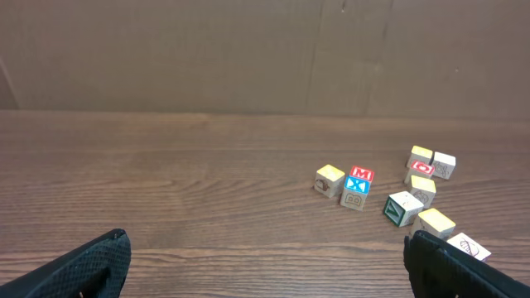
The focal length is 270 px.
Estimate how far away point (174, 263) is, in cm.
27.2
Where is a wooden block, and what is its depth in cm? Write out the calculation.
Pixel: (403, 206)
Opposite edges: (388, 198), (414, 218)
Size in pixels = sqrt((414 - 388)^2 + (218 - 198)^2) = 33 px
Real size ≈ 3.9 cm
Distance from the camera = focal length * real size / size in pixels = 270 * 3.9 / 33 = 31.9 cm
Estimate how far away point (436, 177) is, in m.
0.429
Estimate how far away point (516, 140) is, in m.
0.565
